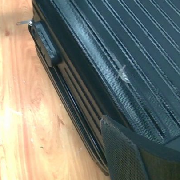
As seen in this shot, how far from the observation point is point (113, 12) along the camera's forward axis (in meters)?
0.244

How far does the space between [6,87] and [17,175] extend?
0.188 metres

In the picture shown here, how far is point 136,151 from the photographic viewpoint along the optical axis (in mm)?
86

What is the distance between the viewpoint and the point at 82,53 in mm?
220

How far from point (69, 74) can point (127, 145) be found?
0.182 meters

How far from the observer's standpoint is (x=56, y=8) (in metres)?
0.236

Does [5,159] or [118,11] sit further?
[5,159]

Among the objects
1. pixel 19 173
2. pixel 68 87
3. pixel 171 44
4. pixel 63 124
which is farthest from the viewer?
pixel 63 124

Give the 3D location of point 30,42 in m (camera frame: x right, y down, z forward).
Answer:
(-0.149, -0.118, 0.463)

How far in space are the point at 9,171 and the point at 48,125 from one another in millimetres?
120

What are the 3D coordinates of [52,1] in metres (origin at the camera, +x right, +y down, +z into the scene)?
(-0.048, -0.112, 0.240)

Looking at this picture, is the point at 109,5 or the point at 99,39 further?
the point at 109,5

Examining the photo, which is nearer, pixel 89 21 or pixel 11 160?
pixel 89 21

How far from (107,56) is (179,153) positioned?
0.487 ft

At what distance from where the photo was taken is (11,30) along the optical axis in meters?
0.467

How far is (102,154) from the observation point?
11.09 inches

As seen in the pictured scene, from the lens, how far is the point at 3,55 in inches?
17.15

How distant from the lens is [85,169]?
37.7cm

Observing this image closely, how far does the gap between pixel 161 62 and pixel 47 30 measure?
16.0 cm

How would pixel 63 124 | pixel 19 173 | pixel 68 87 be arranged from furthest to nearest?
pixel 63 124 > pixel 19 173 > pixel 68 87

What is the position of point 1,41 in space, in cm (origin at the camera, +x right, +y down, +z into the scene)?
(-22.0, -12.3, 44.9)

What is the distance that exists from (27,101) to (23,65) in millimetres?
91

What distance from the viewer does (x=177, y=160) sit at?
6.9 cm
